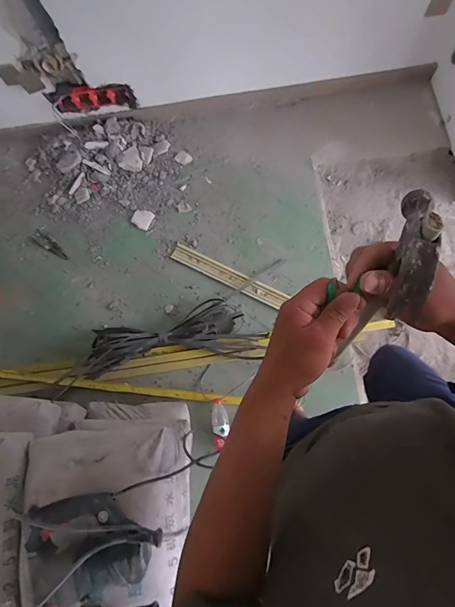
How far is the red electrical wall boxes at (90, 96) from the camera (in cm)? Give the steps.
Edges: (54, 99), (136, 99)
True size ≈ 38.1 cm
Size in pixels = 136 − 54 = 82 px
Focal length ≈ 340 px
Distance = focal length × true size / size in pixels = 340 × 38.1 / 82 = 158.0 cm
